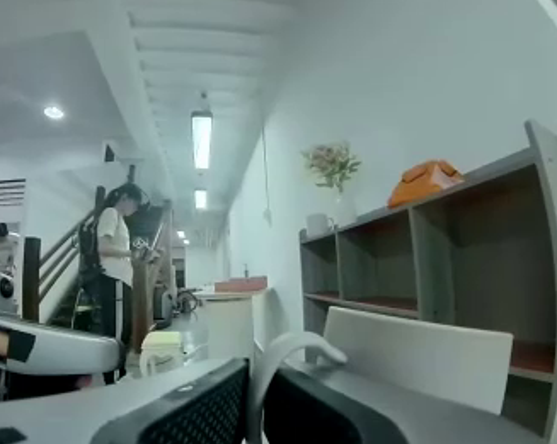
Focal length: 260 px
1. Distance from camera: which is greater, the spot at column 470, row 172 or the spot at column 92, row 62?
spot at column 92, row 62
2. The spot at column 348, row 264: more than 2 ft from the lens or not? Write 1 for yes and 0 for no.
1
3. How far from the spot at column 251, row 34 is the spot at column 235, row 11? I need it in feet. Leave out the unit.
1.0
4. What distance separates the spot at column 251, row 34 from the camera? I need it in feet. Leave out the unit.
5.9
5. So how far away from us is the spot at column 235, row 11 in this picture? I need it in feet. Leave out the unit.
4.9
6. Estimate the distance that separates the spot at column 92, row 62 and the spot at column 227, row 145. I need it in feet. Leave out the unit.
6.1
